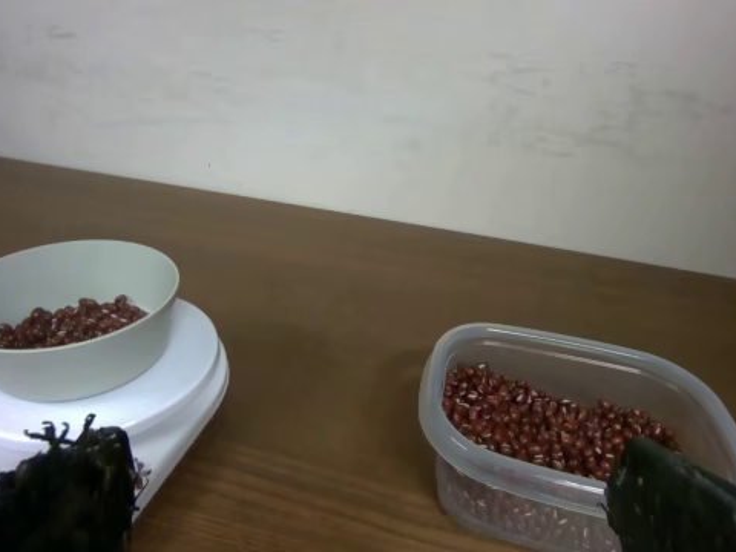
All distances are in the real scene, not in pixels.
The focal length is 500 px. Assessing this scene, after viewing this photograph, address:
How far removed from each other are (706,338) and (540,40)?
337mm

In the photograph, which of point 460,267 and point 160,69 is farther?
point 160,69

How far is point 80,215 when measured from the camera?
1.870 feet

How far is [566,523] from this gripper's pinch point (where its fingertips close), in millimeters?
184

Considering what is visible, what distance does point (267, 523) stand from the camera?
0.26m

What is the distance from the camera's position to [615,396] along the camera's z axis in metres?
0.30

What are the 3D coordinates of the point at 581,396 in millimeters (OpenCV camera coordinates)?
(133, 75, 305)

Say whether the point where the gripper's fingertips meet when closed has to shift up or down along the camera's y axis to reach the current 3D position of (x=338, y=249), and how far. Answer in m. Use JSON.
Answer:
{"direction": "up", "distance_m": 0.064}

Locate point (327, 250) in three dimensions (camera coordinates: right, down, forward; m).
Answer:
(-0.044, -0.028, 0.547)

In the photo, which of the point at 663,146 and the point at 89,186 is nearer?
the point at 663,146

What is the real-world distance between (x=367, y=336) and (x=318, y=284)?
0.300 ft

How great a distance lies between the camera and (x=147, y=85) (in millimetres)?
620

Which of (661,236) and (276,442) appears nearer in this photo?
(276,442)

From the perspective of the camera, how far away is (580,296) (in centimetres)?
50.5

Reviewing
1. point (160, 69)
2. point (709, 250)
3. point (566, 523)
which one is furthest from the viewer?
point (160, 69)

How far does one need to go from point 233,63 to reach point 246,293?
298mm

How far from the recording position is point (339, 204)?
25.17 inches

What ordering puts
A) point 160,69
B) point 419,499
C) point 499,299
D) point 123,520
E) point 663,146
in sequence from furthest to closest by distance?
point 160,69
point 663,146
point 499,299
point 419,499
point 123,520

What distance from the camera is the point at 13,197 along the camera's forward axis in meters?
0.60

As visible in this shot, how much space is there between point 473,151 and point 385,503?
1.366ft

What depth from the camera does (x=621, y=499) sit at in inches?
3.62

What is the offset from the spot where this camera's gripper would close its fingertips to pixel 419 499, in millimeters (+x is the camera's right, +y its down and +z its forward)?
(28, 93, 189)

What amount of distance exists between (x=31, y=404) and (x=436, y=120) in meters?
0.47

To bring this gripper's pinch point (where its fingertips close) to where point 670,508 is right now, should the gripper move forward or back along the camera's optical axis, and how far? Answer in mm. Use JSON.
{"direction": "back", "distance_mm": 19}

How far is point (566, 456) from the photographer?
0.25 metres

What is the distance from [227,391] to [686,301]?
0.47 metres

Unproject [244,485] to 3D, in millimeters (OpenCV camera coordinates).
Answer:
(-70, 119, 284)
